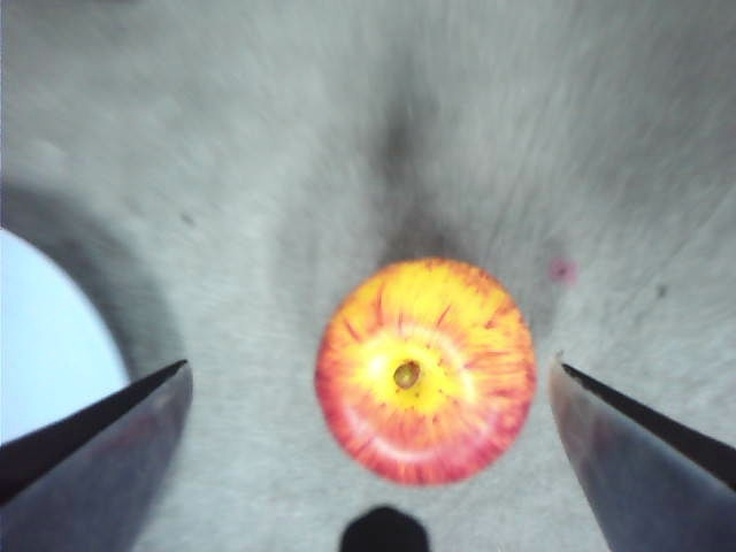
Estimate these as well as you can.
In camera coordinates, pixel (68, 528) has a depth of 8 centimeters.
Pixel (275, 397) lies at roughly 23 centimeters from the camera.
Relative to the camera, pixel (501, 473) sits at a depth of 22 centimeters.
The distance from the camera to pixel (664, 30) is 20 centimeters.
